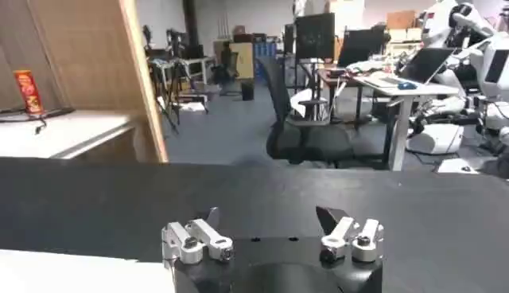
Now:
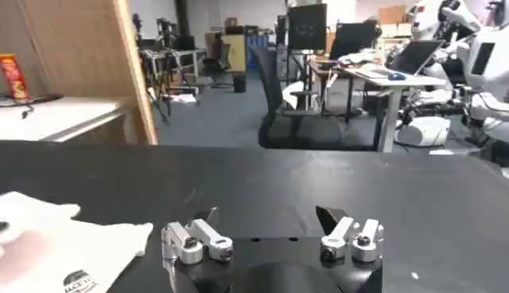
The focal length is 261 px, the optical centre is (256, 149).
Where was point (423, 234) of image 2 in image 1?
[440, 266]
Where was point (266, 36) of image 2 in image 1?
[273, 44]
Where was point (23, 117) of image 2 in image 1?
[36, 133]
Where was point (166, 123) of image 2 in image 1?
[175, 133]
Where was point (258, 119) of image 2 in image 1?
[266, 126]
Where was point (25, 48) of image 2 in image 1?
[40, 64]
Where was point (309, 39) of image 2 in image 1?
[317, 48]
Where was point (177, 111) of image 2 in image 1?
[186, 119]
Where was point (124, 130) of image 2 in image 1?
[133, 142]
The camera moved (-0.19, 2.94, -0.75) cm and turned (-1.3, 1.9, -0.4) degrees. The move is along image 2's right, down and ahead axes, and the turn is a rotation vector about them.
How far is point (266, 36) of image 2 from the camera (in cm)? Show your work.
In image 1: (273, 44)
Lens distortion: small
Without the rotation = (273, 44) rotated by (1.3, -1.9, 0.4) degrees = (265, 37)
Parallax in x = 265 - 266 = -1 px, too small to triangulate
Depth by eye ~ 629.2 cm
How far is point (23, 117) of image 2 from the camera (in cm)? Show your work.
In image 1: (36, 133)
Lens distortion: small
Without the rotation = (36, 133) rotated by (1.3, -1.9, 0.4) degrees = (20, 125)
Parallax in y = 125 - 117 = 8 px, too small to triangulate
Depth by eye ~ 98.4 cm
